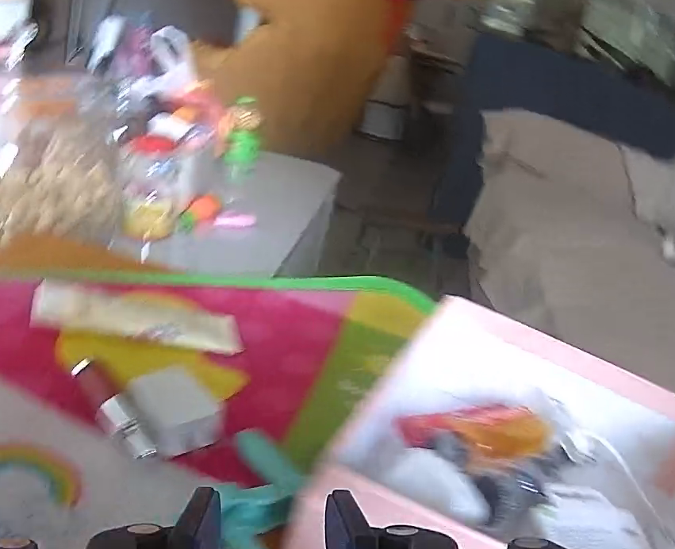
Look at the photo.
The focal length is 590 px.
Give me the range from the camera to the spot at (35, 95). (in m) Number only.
0.55

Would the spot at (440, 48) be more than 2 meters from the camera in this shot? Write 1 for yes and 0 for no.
1

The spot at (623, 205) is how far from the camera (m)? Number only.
1.85

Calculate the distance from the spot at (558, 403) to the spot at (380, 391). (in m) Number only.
0.16

